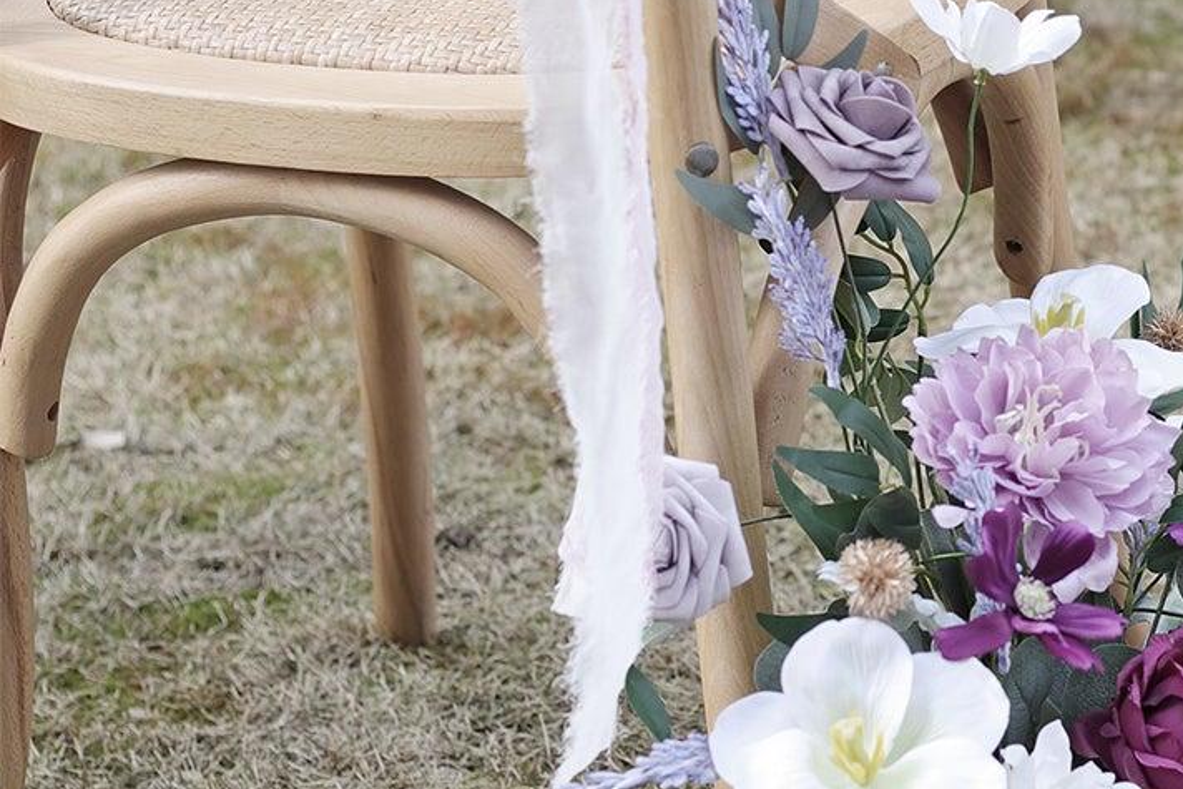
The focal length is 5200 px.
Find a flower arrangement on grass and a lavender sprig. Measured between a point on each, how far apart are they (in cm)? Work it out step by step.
Flower arrangement on grass: at (1039, 776), depth ≈ 234.8 cm
Lavender sprig: at (796, 273), depth ≈ 235.4 cm
Offset across the image ≈ 25.2 cm
Depth offset = 235.4 − 234.8 = 0.6 cm
Distance = √(offset across the image² + depth offset²) = √(25.2² + 0.6²) = 25.2 cm
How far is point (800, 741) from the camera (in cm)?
232.1
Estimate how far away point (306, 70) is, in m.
2.38
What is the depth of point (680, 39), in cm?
230.9
